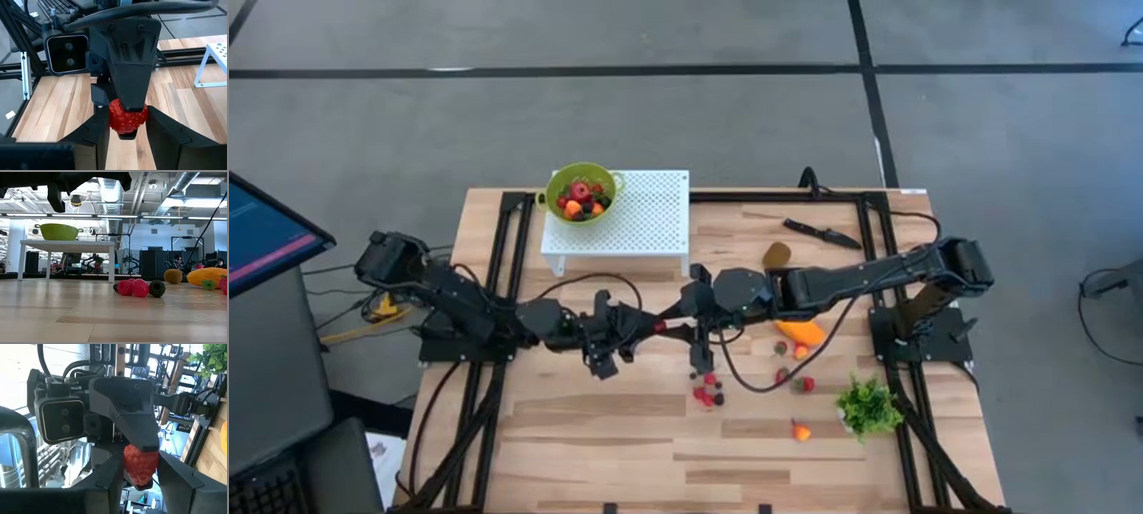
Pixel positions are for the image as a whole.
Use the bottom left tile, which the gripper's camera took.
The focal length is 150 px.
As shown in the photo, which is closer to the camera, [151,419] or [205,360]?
[151,419]

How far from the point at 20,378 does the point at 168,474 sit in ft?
11.234

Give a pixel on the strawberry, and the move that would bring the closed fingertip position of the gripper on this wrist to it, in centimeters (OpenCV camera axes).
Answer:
[140, 464], offset (-0.4, 0.1, -1.6)

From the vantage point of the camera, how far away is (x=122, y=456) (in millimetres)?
94

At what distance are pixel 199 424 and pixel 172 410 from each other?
0.187 meters

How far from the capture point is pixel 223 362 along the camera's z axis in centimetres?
34.8

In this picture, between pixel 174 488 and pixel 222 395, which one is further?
pixel 222 395

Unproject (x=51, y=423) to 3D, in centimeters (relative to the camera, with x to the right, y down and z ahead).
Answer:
(-6.0, -0.6, 15.8)

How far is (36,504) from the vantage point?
0.120 feet

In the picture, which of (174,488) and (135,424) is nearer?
(174,488)

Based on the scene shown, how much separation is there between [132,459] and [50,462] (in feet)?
13.102

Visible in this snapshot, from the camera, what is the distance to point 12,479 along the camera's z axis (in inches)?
109.53

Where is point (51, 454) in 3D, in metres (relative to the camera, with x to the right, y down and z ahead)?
(-1.457, 0.599, 3.761)

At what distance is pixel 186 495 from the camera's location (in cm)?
6.1

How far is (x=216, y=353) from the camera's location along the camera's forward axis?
345 mm

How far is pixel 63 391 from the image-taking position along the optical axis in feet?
0.526

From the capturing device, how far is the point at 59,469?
393.3 cm

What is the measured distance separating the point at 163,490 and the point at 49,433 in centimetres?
12.0
